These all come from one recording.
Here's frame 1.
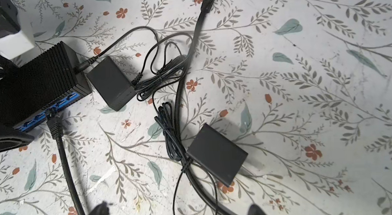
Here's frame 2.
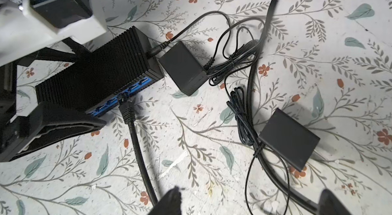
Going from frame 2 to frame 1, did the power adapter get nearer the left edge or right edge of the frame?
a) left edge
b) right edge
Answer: a) left edge
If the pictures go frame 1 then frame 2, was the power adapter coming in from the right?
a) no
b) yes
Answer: a) no
